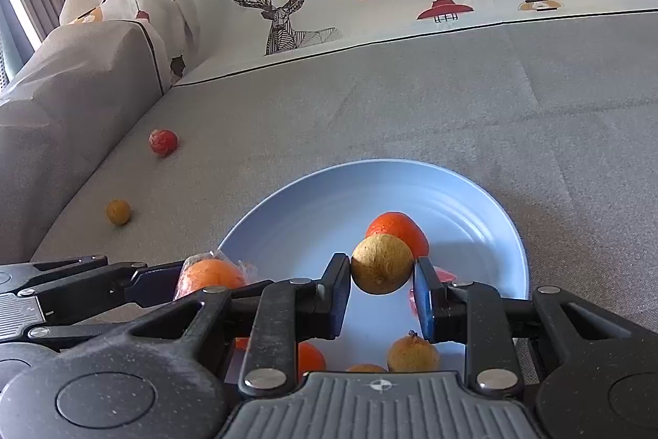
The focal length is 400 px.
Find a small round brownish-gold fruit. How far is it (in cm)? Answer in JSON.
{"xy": [381, 259], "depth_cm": 13.0}
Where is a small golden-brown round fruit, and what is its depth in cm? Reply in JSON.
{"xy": [118, 210], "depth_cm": 33.1}
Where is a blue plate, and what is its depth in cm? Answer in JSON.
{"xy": [291, 236], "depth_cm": 27.5}
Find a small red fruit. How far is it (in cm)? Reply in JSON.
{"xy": [163, 141], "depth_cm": 40.6}
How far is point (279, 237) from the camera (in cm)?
27.3
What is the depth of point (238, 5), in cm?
59.7
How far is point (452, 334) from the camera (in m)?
0.09
